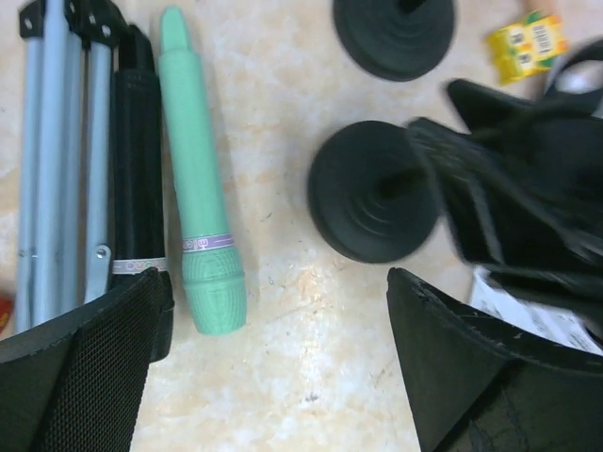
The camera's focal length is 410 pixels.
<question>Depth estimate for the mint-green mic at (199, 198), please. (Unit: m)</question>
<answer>It's 0.278 meters away.</answer>
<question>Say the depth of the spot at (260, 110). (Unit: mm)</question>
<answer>Its depth is about 325 millimeters.</answer>
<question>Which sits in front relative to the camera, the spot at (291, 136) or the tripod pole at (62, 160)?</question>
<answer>The tripod pole at (62, 160), it seems.</answer>
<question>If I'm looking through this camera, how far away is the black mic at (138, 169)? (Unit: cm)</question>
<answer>Roughly 27.2 centimeters.</answer>
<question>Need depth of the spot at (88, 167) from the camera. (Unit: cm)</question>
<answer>The depth is 26.4 centimeters.</answer>
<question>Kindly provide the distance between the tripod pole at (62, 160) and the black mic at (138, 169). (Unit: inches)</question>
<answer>Somewhere around 1.8 inches.</answer>
